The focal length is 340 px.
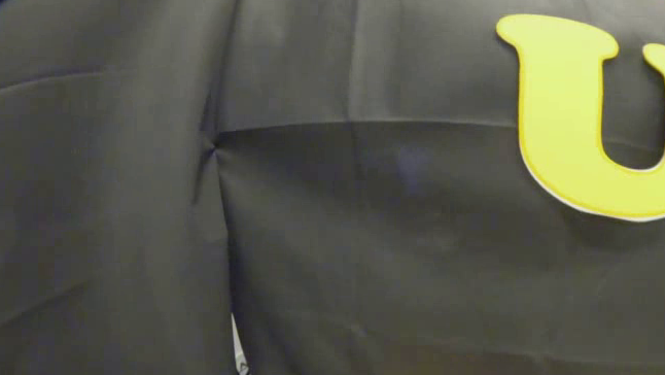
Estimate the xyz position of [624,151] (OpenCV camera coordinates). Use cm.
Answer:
(35.6, -8.0, 29.3)

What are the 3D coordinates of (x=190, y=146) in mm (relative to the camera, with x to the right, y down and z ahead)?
(-263, -98, 577)

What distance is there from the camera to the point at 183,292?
1.847 feet

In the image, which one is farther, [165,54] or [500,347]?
[165,54]

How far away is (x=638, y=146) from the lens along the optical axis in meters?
0.28

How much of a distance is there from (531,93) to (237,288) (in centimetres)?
66.5

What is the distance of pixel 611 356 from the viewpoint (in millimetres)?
289

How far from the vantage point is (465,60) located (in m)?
0.38

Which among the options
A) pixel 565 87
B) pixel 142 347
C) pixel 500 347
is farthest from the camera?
pixel 142 347

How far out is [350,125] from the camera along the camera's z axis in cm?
47.0

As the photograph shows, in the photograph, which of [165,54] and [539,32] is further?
[165,54]

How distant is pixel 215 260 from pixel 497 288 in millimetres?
523

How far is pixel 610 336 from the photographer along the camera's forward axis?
29.4 centimetres

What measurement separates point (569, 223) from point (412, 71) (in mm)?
304

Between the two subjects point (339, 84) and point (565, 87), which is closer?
point (565, 87)

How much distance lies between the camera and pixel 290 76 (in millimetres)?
510

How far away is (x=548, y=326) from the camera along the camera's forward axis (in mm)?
348

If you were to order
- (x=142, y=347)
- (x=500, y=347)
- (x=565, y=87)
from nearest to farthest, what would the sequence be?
(x=565, y=87) → (x=500, y=347) → (x=142, y=347)

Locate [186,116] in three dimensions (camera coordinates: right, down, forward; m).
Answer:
(-0.270, -0.161, 0.563)

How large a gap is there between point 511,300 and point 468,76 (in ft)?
1.14

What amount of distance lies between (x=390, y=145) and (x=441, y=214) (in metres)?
0.13

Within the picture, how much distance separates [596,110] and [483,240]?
0.819 ft

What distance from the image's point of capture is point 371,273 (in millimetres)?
479
